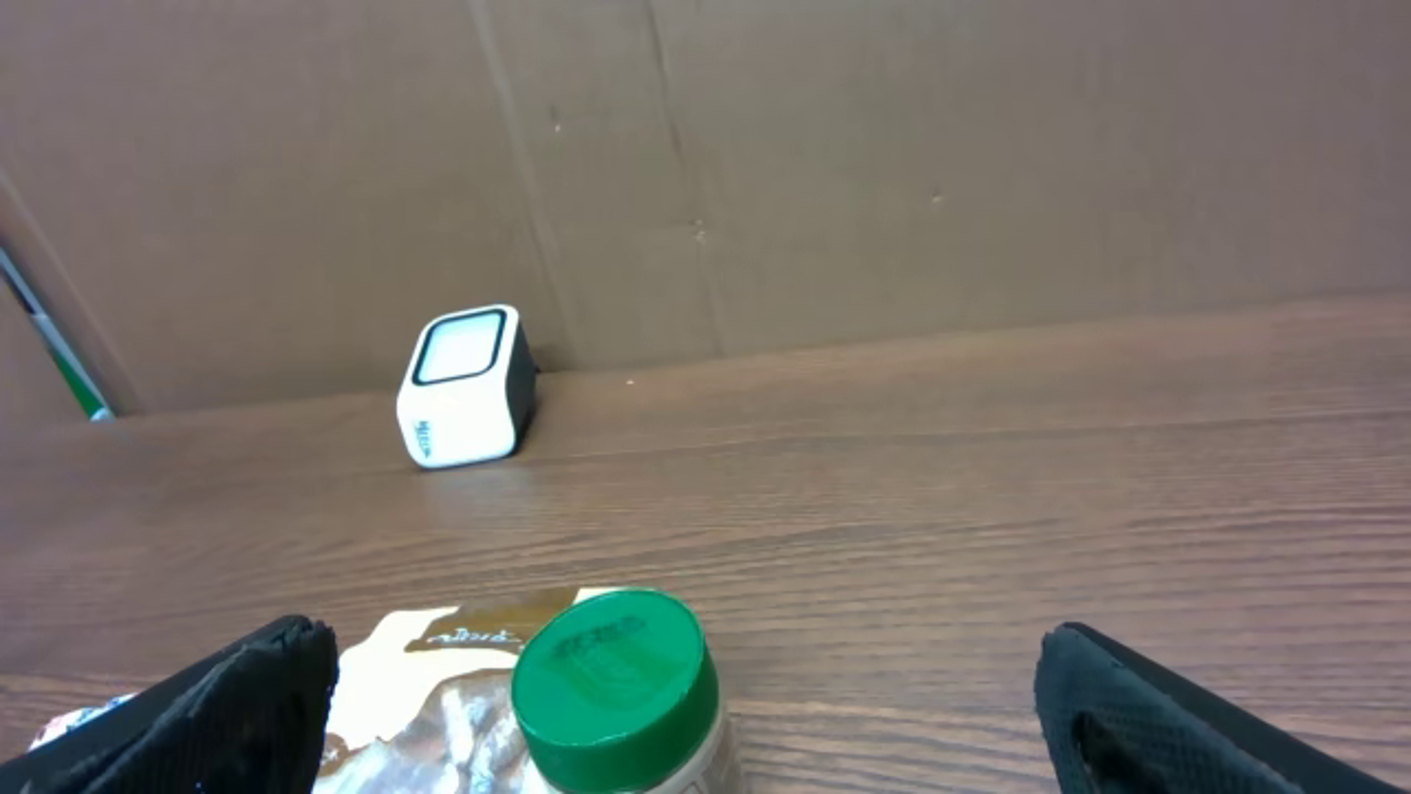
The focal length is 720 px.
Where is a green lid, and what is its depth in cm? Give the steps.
Pixel: (614, 691)
Edge pixels: (522, 727), (712, 660)
Apparent size = √((712 - 522)² + (727 - 660)²) = 201 px
True size ≈ 6.1 cm
Depth = focal length · true size / apparent size = 720 · 6.1 / 201 = 21.9 cm
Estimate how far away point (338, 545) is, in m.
0.499
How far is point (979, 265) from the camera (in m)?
0.583
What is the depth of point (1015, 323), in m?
0.600
